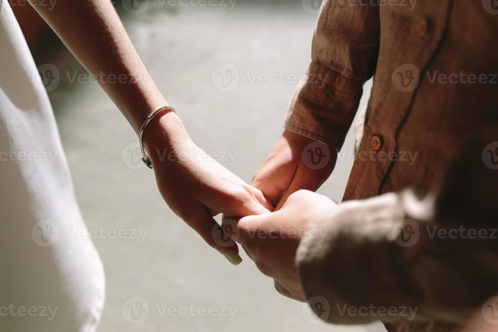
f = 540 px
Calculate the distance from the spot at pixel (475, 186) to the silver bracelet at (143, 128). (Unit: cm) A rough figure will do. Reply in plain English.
The silver bracelet at (143, 128) lies at a distance from the spot at pixel (475, 186) of about 32 cm.
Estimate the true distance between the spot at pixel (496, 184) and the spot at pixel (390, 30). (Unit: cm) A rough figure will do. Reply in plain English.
The spot at pixel (496, 184) and the spot at pixel (390, 30) sit about 16 cm from each other.
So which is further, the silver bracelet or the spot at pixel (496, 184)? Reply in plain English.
Comparing the spot at pixel (496, 184) and the silver bracelet, the more distant object is the silver bracelet.
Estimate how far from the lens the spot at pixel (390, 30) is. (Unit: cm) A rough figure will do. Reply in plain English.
Relative to the camera, the spot at pixel (390, 30) sits at a depth of 46 cm.
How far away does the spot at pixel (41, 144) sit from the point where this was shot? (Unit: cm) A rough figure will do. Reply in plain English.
The scene depth at the spot at pixel (41, 144) is 61 cm.
